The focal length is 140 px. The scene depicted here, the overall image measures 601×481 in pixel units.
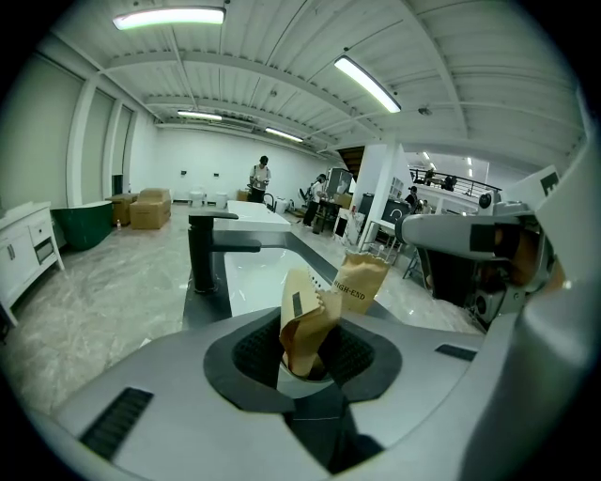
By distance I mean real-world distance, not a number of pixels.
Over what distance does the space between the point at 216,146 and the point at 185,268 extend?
4.907 meters

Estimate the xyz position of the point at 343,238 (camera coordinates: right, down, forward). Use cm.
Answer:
(110.9, -3.4, 368.6)

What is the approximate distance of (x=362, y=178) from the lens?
13.030 feet

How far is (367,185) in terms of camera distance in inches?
160.12

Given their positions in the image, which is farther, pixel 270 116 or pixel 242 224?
pixel 270 116

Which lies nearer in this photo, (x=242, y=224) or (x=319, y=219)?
(x=242, y=224)

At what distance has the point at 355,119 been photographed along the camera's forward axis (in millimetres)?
2547

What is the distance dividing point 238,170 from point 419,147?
6.077 metres

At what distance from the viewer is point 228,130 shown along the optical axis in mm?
3945

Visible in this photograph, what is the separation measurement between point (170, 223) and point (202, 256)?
366.4 cm

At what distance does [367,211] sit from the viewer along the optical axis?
383.3cm

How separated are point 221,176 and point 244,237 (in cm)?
546.8

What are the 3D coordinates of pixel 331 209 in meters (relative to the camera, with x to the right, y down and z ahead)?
(1.025, -0.994, 4.664)

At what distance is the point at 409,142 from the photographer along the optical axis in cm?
257.1

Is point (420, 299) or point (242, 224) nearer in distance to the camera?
point (242, 224)

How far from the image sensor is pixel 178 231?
7.654 ft

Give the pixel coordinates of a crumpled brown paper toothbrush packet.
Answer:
[305,323]

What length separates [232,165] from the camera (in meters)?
4.737
